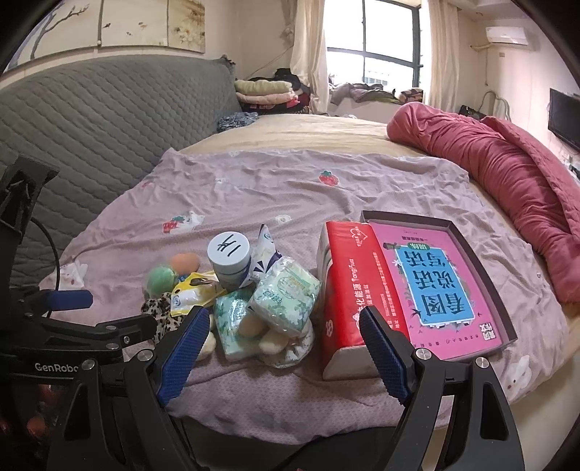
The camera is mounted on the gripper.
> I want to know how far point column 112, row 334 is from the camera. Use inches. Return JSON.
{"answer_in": 3.4}
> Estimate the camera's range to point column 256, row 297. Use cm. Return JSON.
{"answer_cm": 19.3}
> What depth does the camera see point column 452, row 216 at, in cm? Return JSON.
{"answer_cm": 44.5}
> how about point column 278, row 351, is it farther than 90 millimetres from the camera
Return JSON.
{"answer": true}
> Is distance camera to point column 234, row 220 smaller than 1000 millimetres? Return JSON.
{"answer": true}
